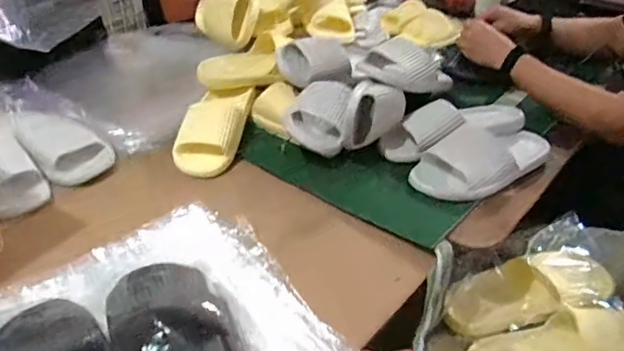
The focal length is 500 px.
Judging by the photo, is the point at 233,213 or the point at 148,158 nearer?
the point at 233,213

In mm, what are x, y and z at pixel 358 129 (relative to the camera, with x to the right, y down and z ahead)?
(74, -74, 812)

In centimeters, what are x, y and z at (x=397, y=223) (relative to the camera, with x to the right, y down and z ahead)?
(12.7, 7.2, 75.2)

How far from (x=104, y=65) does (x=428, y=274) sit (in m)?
0.863

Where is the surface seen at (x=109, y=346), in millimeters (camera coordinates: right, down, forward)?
(-174, 146, 431)

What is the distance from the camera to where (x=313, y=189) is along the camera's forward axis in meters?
0.815

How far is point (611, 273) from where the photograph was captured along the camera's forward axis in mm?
828

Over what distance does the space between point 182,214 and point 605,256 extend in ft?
2.274

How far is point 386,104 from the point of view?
81.6cm

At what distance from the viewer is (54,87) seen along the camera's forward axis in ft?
3.636

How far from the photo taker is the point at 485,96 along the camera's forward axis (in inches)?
44.62

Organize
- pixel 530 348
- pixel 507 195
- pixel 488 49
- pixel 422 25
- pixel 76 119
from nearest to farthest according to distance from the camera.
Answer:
pixel 530 348 < pixel 507 195 < pixel 76 119 < pixel 488 49 < pixel 422 25

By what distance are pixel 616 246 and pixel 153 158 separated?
79.7cm

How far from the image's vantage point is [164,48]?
1.130 meters

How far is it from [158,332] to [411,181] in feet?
1.559

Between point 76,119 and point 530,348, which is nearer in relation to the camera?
point 530,348

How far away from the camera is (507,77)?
107.7 cm

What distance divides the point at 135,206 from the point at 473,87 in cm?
79.4

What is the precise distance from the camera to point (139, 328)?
1.457 feet

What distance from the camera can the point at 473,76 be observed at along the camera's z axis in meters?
1.154

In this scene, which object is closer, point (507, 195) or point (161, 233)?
point (161, 233)

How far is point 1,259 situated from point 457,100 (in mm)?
969

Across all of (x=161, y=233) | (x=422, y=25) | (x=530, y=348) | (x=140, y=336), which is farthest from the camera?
(x=422, y=25)
